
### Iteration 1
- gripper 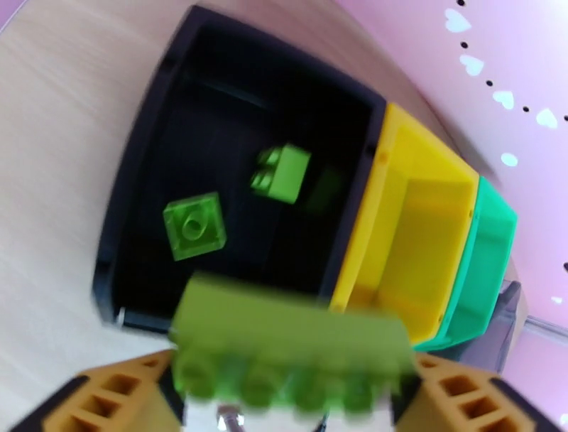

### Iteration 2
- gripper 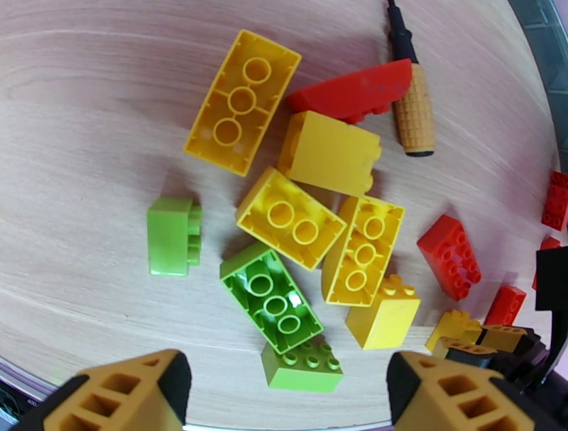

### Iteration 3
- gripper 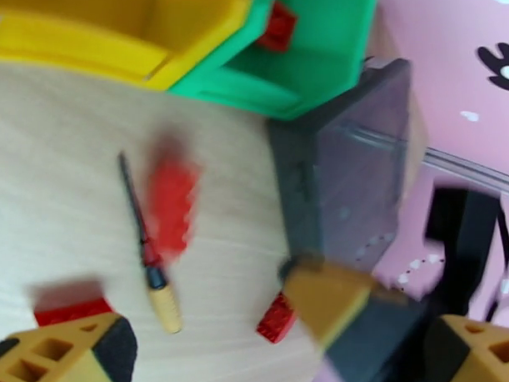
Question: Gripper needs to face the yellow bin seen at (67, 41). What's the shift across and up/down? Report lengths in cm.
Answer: left: 9.4 centimeters, up: 7.6 centimeters

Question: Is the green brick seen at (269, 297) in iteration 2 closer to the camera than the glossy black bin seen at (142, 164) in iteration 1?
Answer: no

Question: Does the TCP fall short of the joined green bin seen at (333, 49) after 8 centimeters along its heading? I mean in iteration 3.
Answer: yes

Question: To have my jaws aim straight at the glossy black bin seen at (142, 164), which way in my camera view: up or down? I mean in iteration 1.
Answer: up

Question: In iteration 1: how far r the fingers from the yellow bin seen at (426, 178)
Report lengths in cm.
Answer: 21.6 centimeters

